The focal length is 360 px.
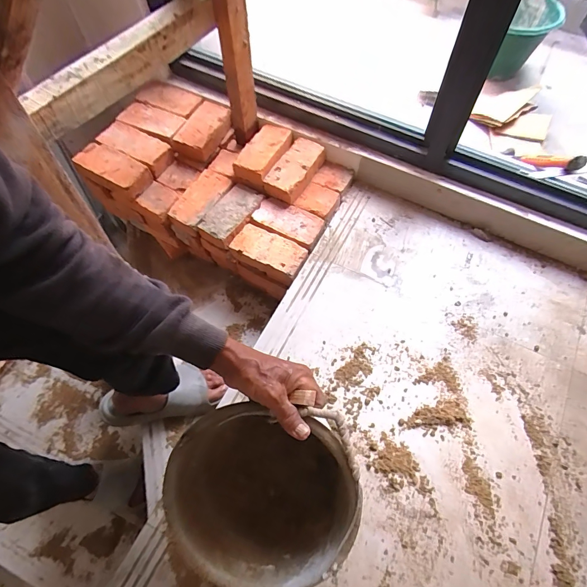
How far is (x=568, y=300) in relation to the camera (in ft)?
2.423

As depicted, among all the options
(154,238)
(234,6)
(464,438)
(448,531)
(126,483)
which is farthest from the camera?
(154,238)

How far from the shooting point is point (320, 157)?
34.61 inches

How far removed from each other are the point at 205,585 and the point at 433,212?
864mm

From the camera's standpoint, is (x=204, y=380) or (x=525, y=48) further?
(x=525, y=48)

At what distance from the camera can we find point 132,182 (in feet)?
2.799

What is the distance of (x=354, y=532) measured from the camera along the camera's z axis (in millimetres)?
407

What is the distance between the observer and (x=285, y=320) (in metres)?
0.744

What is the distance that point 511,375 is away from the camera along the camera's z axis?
2.205 ft

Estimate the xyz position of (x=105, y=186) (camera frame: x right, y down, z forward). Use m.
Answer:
(-0.423, -0.239, 0.881)

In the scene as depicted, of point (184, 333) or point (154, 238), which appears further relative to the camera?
point (154, 238)

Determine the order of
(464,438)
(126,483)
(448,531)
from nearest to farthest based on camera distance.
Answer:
(448,531) → (464,438) → (126,483)

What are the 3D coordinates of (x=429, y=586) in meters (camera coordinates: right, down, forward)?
(0.216, 0.464, 0.518)

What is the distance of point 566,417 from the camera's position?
629 millimetres

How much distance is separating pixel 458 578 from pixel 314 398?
41.8cm

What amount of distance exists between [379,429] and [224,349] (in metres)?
0.384

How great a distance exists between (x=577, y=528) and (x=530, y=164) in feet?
2.436

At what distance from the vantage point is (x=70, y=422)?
971 mm

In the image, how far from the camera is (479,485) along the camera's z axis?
58.3 cm

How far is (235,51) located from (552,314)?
0.843 meters

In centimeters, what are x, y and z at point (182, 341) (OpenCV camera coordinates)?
(-11.5, 5.2, 38.8)

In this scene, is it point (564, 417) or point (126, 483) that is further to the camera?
point (126, 483)

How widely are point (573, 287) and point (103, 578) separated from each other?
1.382 meters
